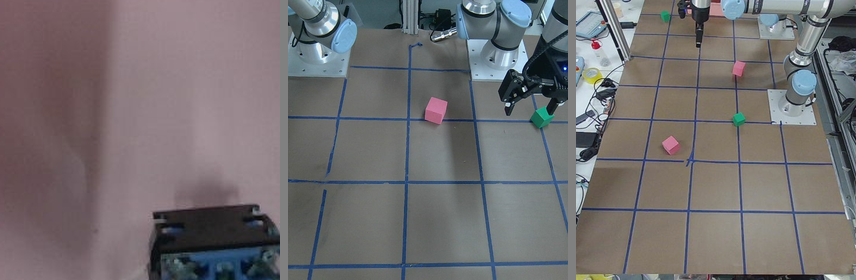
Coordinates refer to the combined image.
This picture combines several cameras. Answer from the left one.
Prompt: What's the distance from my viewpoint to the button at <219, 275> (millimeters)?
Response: about 142 millimeters

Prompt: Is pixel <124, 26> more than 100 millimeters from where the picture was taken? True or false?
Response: true

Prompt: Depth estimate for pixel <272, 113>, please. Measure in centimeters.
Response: about 16.5 centimeters

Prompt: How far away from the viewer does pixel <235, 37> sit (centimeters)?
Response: about 15.9 centimeters

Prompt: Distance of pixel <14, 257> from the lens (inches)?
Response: about 7.0 inches

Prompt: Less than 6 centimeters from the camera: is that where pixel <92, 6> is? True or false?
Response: false

